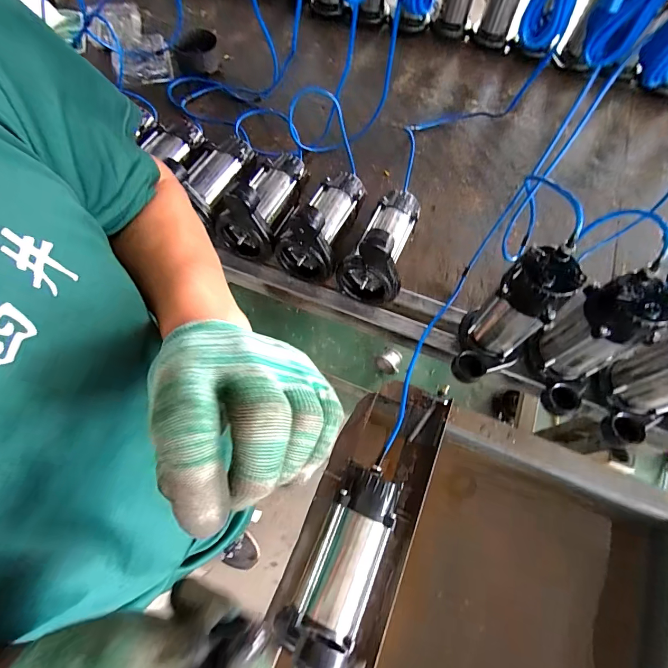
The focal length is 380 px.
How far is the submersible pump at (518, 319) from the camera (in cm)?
62.3
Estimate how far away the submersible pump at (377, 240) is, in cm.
73.3
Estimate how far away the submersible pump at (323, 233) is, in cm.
74.8
